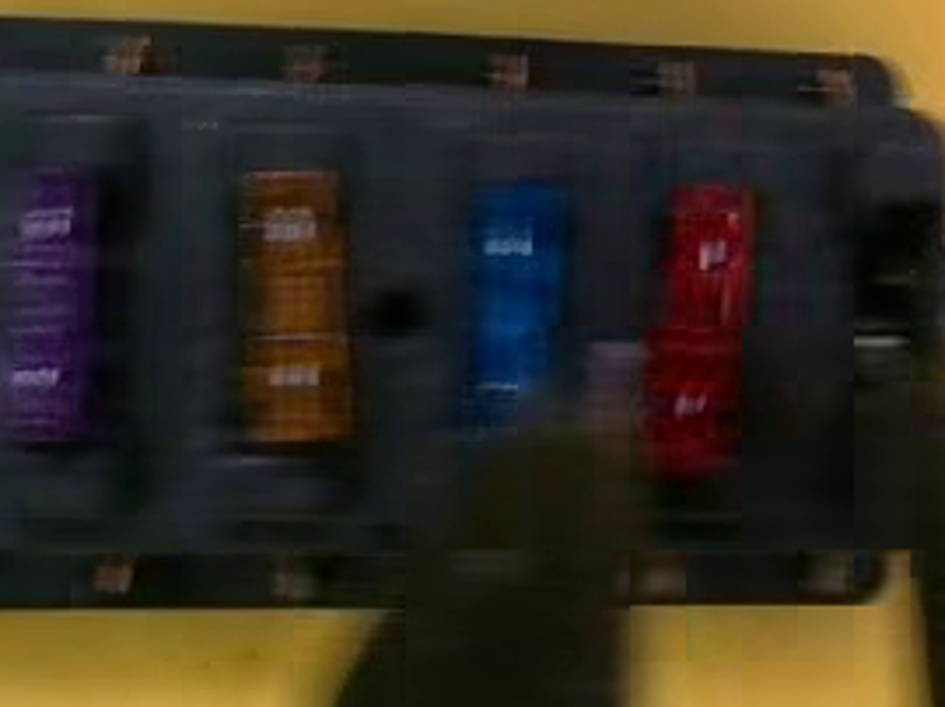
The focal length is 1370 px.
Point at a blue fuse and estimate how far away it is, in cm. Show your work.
Position in the image: (516, 215)
Edges: (517, 412), (521, 181)
Apparent size = √((521 − 517)² + (412 − 181)²) = 231 px
Physical size ≈ 1.9 cm
Distance from the camera = focal length × physical size / apparent size = 1370 × 1.9 / 231 = 11.3 cm
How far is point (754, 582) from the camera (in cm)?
12.3
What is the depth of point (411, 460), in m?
0.111
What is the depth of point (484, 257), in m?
0.111
